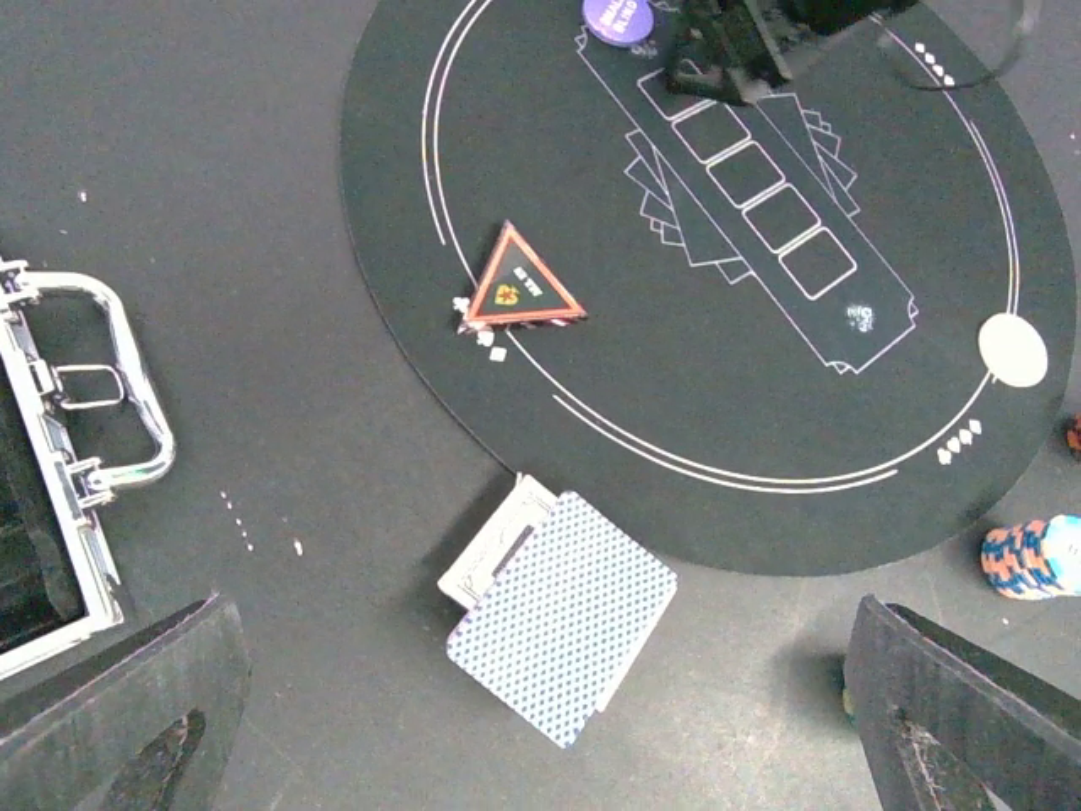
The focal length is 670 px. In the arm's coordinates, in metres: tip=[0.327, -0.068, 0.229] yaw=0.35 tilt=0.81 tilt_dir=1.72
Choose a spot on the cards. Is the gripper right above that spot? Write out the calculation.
Cards: at (563, 639)
Where the gripper would land: (454, 641)
Offset right in the image ≈ 0.044 m
Offset up in the image ≈ 0.002 m
Image right, in the arm's axes = (cos(yaw), sin(yaw)) = (cos(0.35), sin(0.35)) = (0.939, 0.343)
Image up, in the arm's axes = (-sin(yaw), cos(yaw)) = (-0.343, 0.939)
Move = offset right × image right + offset up × image up = 0.044 × (0.939, 0.343) + 0.002 × (-0.343, 0.939) = (0.041, 0.017) m
Target = tip + move = (0.327, -0.068) + (0.041, 0.017) = (0.368, -0.051) m
Length of the move = √(0.041² + 0.017²) = 0.044 m
Lined up (within 0.02 m)? 0.044 ≥ 0.02, so no
